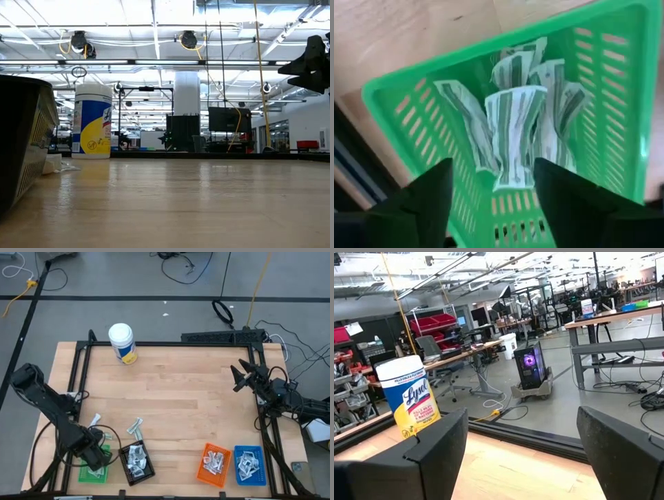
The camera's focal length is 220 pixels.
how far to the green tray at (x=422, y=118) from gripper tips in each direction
left by 1.5 inches, up by 0.7 inches and forward by 0.9 inches
